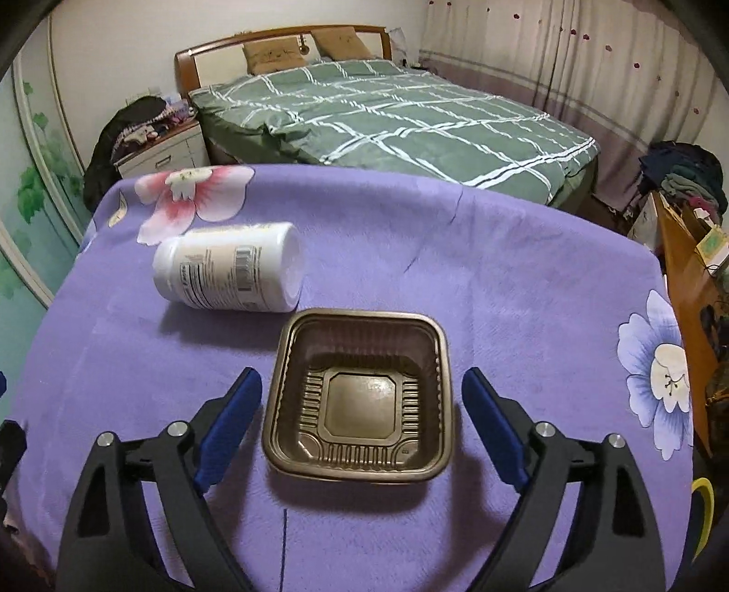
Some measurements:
What's the depth of point (x=465, y=107) in this frame? Tell me briefly.
Looks like 1108 millimetres.

Tell me the distance from the camera to point (x=322, y=504). Tell me briefly.
About 96 millimetres.

What's the distance from my viewpoint to point (x=279, y=320)? Tell me briefly.
153 millimetres from the camera.

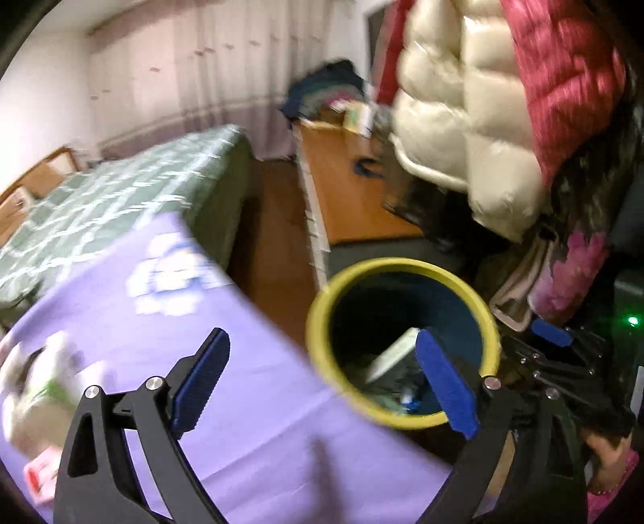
What's the depth of point (x=322, y=306) in this frame? Tell me briefly.
Looks like 294 millimetres.

Tell me the distance from the camera to point (x=363, y=250). Tell me briefly.
About 608 millimetres.

What's the distance from my viewpoint to point (x=269, y=203)? Tell me briefly.
1992 millimetres from the camera.

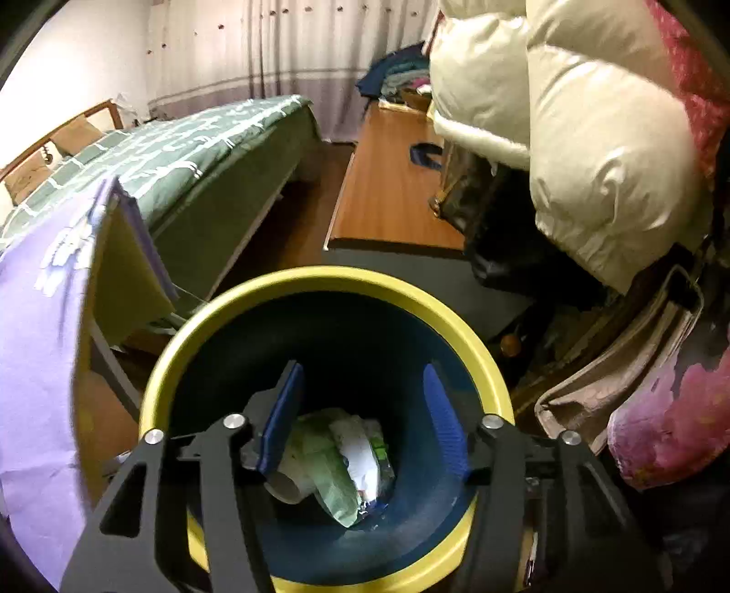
What's the depth of point (x=450, y=315) in this frame? Tell me briefly.
Looks like 196 millimetres.

Tell me the distance from the camera to point (x=453, y=425). Tell me briefly.
About 79 millimetres.

What's the distance from my viewpoint to point (x=529, y=122)? Tell me briefly.
142 millimetres from the camera.

